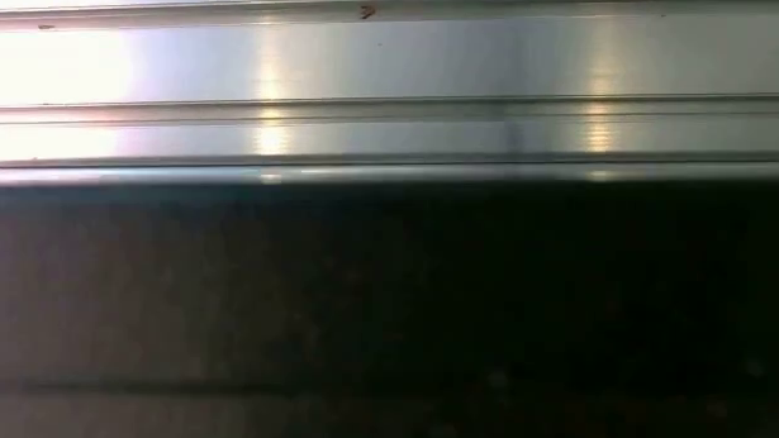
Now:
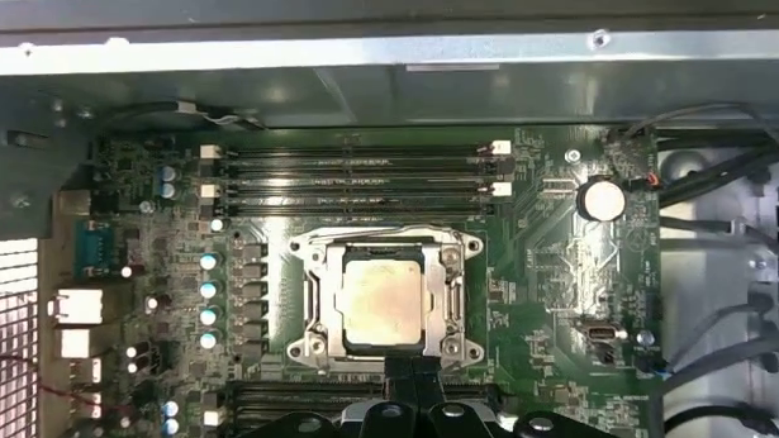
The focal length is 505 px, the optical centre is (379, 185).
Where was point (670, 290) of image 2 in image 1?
out of view
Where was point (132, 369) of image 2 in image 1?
out of view
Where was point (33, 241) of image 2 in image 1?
out of view
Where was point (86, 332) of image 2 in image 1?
out of view
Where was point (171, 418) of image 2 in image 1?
out of view
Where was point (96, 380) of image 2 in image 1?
out of view
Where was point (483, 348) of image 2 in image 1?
out of view
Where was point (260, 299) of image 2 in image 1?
out of view
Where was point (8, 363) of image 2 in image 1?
out of view
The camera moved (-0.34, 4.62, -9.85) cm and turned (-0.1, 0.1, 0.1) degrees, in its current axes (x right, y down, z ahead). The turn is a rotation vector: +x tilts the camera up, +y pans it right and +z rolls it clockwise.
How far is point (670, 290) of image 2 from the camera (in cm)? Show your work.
Same point in image 1: out of view, so can't triangulate
Depth ≈ 26.9 cm
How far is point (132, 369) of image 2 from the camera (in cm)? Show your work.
Same point in image 1: out of view, so can't triangulate
Depth ≈ 25.7 cm
